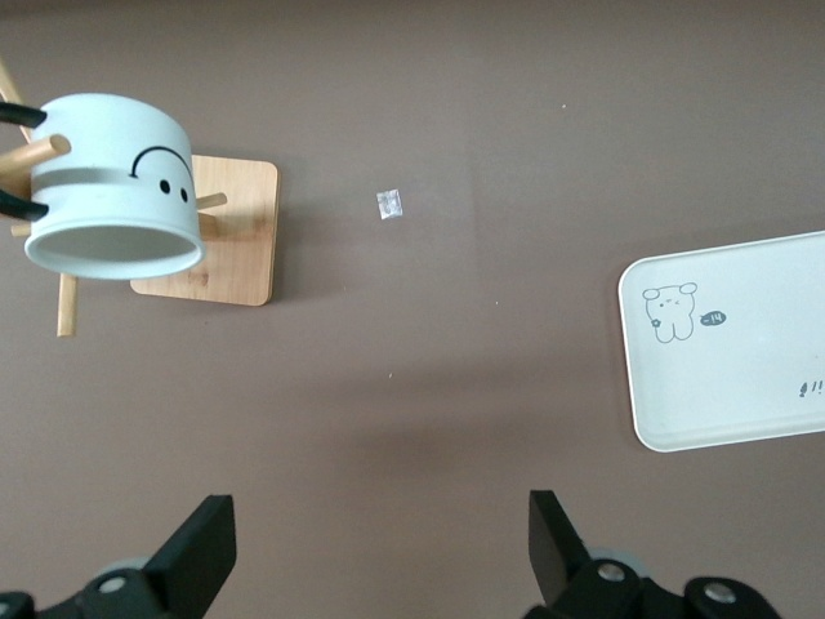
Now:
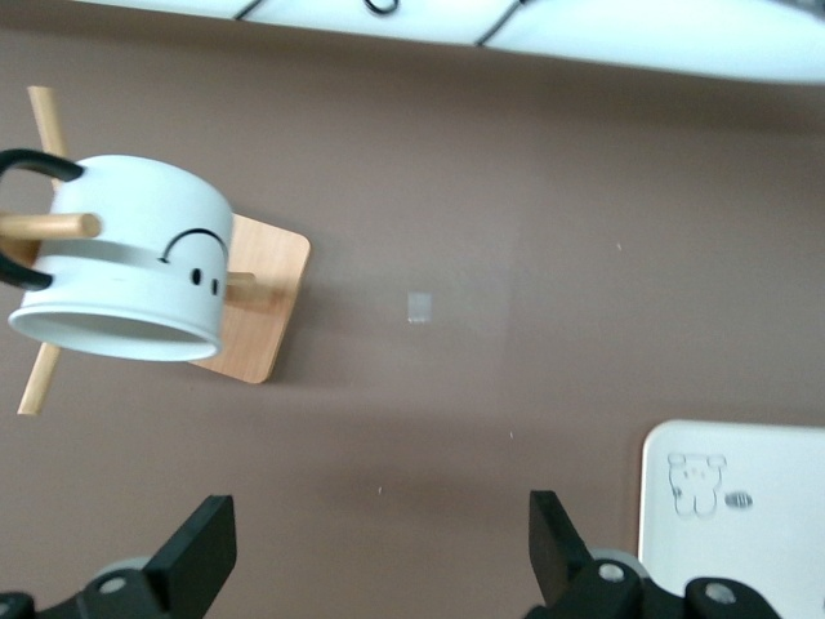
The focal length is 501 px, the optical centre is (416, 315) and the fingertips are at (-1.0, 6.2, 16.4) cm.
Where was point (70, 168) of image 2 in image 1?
[33, 114]
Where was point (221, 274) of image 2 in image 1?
[188, 185]
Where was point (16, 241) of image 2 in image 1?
[12, 183]
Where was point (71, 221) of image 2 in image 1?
[43, 145]
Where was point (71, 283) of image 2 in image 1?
[63, 206]
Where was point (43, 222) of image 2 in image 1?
[23, 153]
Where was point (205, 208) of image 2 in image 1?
[158, 128]
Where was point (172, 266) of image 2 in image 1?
[141, 180]
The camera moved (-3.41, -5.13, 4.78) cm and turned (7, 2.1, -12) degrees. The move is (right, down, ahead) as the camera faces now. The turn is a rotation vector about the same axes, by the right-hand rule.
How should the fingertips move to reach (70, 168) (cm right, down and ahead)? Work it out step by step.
Match in image 1: (33, 114)
Lens distortion: small
Corrected for the turn = (33, 114) rotated by (-7, -2.1, 12) degrees = (67, 103)
Disparity in y = 103 - 168 = -65 px
Pixels from centre = 103 - 315 = -212 px
Depth = (focal length * move down - pixels from centre * move ahead) / disparity = (501 * (-5.13) - (-212) * 4.78) / (-65) = (-2570.13 - (-1013.36)) / (-65) = -1556.77 / (-65) = 24.0 cm
Right of the camera: about -16.8 cm
Down from the camera: about -7.1 cm
Offset = (right, down, depth) - fingertips = (-16.8, -7.1, 24.0) - (-1.0, 6.2, 16.4) = (-15.8, -13.3, 7.6) cm
Between the fingers? no
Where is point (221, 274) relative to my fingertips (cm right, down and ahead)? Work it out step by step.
Match in image 1: (188, 185)
Lens distortion: small
Corrected for the turn = (188, 185) rotated by (-7, -2.1, 12) degrees = (198, 201)
Disparity in y = 201 - 274 = -73 px
Pixels from centre = 201 - 315 = -114 px
Depth = (focal length * move down - pixels from centre * move ahead) / disparity = (501 * (-5.13) - (-114) * 4.78) / (-73) = (-2570.13 - (-544.92)) / (-73) = -2025.21 / (-73) = 27.7 cm
Right of the camera = (x - centre x) * depth / focal length = (221 - 416) * 27.7 / 501 = -10.8 cm
Down from the camera = (y - centre y) * depth / focal length = (274 - 315) * 27.7 / 501 = -2.3 cm
Offset = (right, down, depth) - fingertips = (-10.8, -2.3, 27.7) - (-1.0, 6.2, 16.4) = (-9.8, -8.5, 11.3) cm
Between the fingers? no
